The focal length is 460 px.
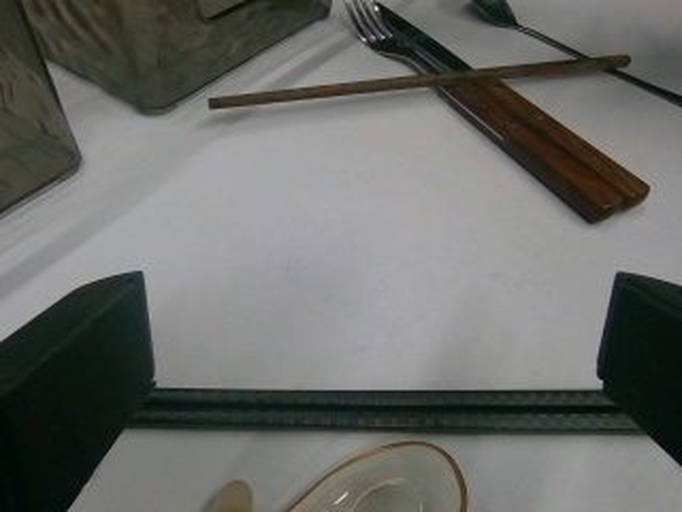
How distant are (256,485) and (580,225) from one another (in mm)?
162

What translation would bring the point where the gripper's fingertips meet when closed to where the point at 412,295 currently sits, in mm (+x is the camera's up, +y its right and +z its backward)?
(-8, 17, -51)

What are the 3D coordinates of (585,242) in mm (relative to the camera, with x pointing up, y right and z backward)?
(6, 99, -190)

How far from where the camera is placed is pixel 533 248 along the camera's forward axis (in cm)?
18.4

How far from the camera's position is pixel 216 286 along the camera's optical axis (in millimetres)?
158

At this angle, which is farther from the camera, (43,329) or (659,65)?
(659,65)

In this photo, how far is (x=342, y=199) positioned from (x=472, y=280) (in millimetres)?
61

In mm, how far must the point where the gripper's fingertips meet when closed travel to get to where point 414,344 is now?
48

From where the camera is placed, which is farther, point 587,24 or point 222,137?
point 587,24

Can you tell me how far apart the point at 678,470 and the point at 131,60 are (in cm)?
24.1

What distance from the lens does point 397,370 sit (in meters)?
0.146

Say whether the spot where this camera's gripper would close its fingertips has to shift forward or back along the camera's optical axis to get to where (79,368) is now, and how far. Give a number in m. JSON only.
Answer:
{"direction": "back", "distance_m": 0.048}

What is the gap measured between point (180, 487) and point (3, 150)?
12.6cm

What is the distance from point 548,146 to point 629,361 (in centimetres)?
15.7

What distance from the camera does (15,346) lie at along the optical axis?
0.196 feet

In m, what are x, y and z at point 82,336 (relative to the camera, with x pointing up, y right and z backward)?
(-0.011, -0.037, -0.064)

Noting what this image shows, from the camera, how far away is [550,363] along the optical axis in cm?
15.3

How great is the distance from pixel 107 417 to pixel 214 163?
5.54 inches

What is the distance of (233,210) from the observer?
180 millimetres

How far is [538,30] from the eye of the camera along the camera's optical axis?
12.20 inches

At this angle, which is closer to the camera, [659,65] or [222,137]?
[222,137]

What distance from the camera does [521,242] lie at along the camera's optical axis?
0.610 feet

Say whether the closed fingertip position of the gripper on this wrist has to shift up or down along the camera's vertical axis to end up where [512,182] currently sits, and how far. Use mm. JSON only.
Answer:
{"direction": "up", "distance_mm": 39}

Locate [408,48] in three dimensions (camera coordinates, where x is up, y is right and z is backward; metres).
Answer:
(0.121, 0.039, -0.267)

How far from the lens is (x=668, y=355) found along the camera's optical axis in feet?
0.228

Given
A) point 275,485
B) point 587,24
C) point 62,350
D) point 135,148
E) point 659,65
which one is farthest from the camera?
point 587,24

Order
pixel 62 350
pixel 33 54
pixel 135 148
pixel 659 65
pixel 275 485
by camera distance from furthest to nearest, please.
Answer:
1. pixel 659 65
2. pixel 135 148
3. pixel 33 54
4. pixel 275 485
5. pixel 62 350
